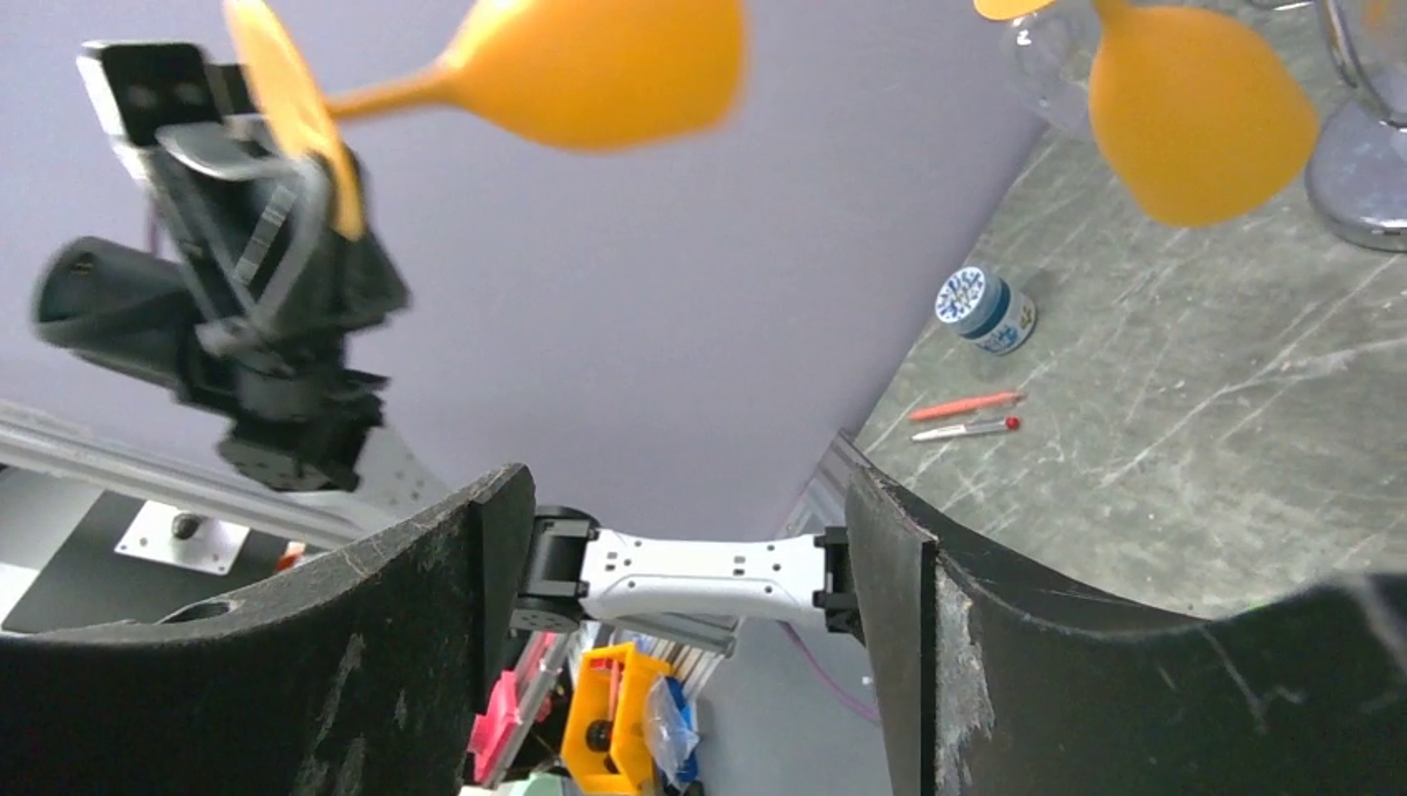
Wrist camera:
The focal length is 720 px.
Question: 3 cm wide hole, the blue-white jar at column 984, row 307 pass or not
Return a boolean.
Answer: false

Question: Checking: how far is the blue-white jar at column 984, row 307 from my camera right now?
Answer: About 654 mm.

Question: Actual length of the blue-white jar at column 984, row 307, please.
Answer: It comes to about 91 mm.

